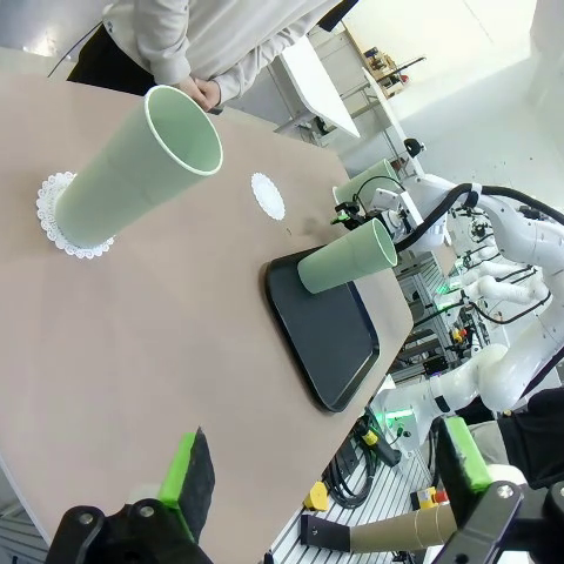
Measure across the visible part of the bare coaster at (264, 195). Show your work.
Real size ≈ 9.8 cm
Opposite edges: (256, 172), (279, 220)
Size in the image = √((279 - 256)² + (220 - 172)²) = 53 px
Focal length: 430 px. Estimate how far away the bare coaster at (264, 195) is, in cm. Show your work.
Distance = focal length · real size / size in the image = 430 · 9.8 / 53 = 79.5 cm
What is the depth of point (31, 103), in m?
0.339
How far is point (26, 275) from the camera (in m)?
0.296
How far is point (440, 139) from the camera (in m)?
5.024
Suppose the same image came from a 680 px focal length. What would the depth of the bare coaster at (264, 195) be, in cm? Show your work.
Distance = focal length · real size / size in the image = 680 · 9.8 / 53 = 125.7 cm
